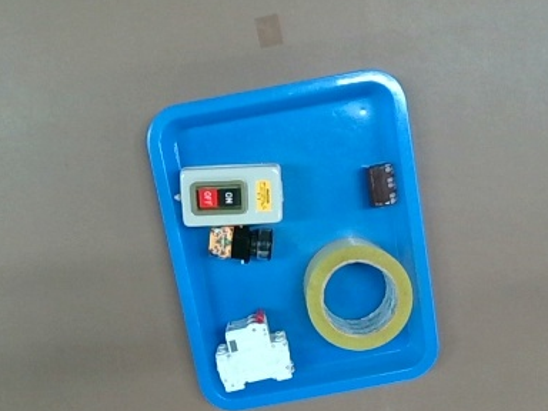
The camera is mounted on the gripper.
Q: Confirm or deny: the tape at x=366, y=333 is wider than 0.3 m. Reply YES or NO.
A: NO
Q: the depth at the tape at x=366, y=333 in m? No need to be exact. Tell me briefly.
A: Around 0.59 m.
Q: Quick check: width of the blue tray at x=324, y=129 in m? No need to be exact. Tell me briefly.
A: About 0.26 m, judging by the image.
